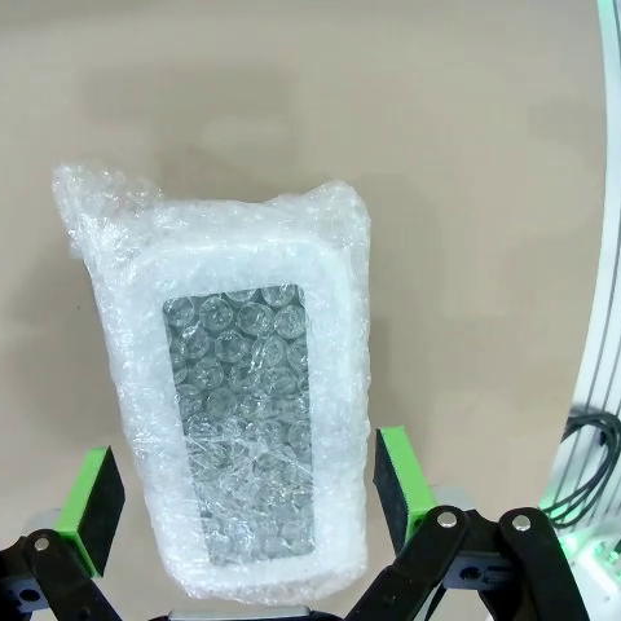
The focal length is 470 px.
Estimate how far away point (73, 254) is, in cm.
17.9
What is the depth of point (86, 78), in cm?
15.9
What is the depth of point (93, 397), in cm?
19.9
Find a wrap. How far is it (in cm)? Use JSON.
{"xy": [239, 414], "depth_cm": 14.2}
